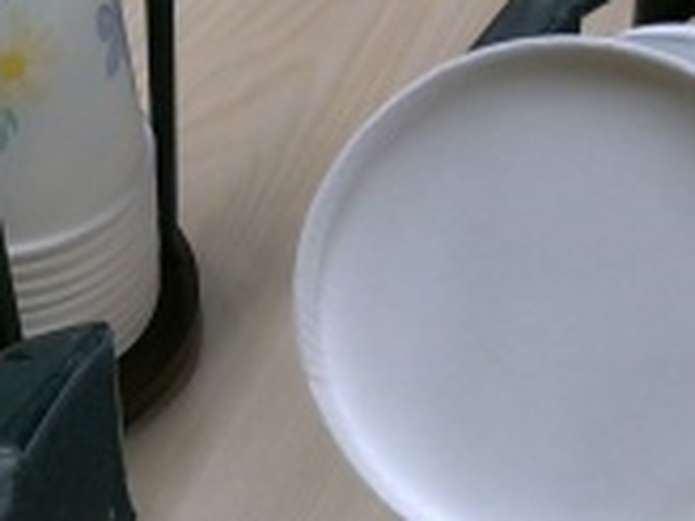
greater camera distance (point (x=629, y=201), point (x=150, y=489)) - point (x=150, y=489)
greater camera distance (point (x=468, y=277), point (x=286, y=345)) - point (x=286, y=345)
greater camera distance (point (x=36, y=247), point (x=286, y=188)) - point (x=286, y=188)
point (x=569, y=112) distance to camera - 85 millimeters
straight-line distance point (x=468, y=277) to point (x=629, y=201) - 17 millimeters
